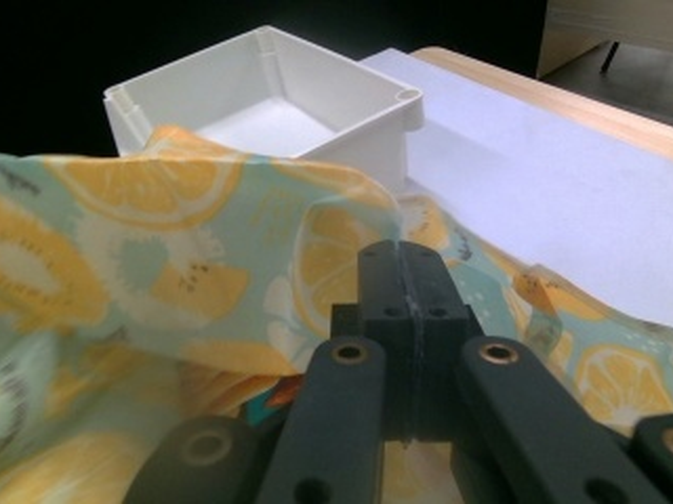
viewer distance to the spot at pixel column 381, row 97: 35.8 cm
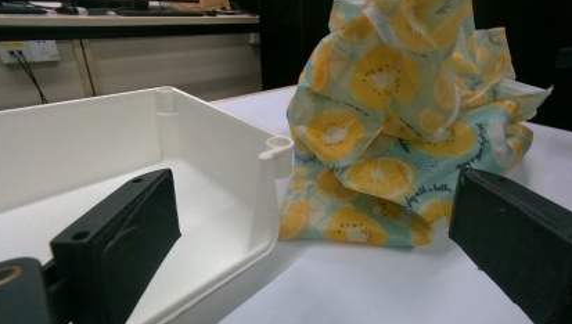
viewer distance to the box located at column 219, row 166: 28.7 cm
